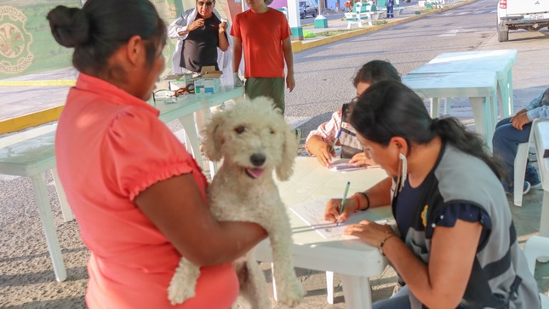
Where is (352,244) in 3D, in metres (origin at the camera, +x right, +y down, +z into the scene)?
(0.27, 0.31, 1.67)

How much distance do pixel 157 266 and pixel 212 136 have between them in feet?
1.44

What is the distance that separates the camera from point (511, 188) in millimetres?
4074

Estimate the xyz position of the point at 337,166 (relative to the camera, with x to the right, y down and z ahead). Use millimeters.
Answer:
(333, 63, 2576)

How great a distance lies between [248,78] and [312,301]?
3239 millimetres

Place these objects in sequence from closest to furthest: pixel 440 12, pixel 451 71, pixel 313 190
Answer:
pixel 313 190
pixel 451 71
pixel 440 12

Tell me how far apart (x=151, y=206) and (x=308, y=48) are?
15637mm

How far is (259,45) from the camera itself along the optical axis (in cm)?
551

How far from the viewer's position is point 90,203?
1.07 meters

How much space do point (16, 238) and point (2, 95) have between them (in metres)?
8.53

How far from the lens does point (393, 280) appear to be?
3.01m

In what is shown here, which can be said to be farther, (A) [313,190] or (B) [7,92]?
(B) [7,92]

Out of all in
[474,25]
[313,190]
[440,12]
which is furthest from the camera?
[440,12]

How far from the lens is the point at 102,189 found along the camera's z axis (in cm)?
103

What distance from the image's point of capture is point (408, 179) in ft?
5.47

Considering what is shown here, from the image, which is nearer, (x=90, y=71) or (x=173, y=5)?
(x=90, y=71)

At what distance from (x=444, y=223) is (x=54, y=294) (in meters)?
2.72

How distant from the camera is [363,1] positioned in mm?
37000

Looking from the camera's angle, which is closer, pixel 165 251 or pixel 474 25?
pixel 165 251

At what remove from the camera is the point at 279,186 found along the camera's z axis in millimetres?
2320

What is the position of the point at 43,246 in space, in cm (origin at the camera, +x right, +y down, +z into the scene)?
(-183, 73, 387)

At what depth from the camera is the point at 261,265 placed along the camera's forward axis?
10.9 ft

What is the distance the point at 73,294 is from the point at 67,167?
2.42 metres
